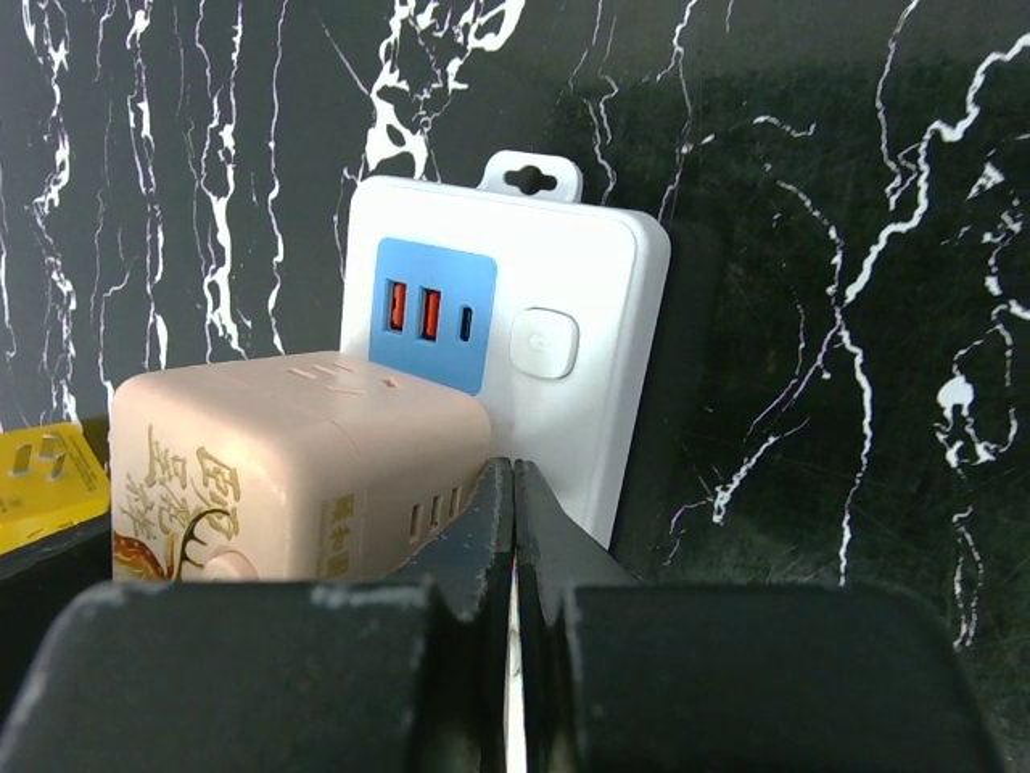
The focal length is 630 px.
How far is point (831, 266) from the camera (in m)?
0.137
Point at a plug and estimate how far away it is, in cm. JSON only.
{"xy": [319, 466], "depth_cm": 10.4}
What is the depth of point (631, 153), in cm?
15.9
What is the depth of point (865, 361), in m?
0.136
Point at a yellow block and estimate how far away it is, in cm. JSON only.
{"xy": [55, 487], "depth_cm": 34.2}
